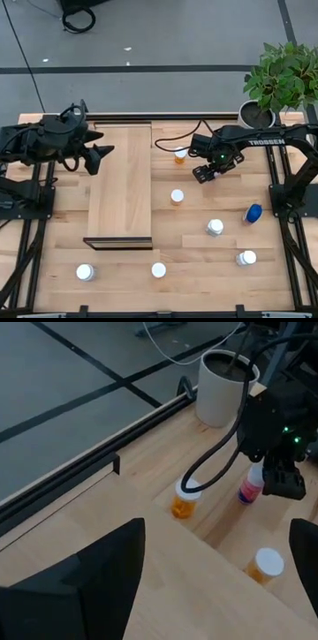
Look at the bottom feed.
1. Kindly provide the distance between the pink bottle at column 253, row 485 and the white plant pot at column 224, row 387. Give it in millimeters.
226 mm.
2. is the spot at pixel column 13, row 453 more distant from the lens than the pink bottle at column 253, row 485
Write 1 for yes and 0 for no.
1
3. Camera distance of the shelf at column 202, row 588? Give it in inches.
11.5 in.
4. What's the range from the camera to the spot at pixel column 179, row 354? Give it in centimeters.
263.3 cm.
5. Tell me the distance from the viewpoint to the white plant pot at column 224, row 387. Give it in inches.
23.5 in.
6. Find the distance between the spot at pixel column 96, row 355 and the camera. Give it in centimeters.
242.0 cm.
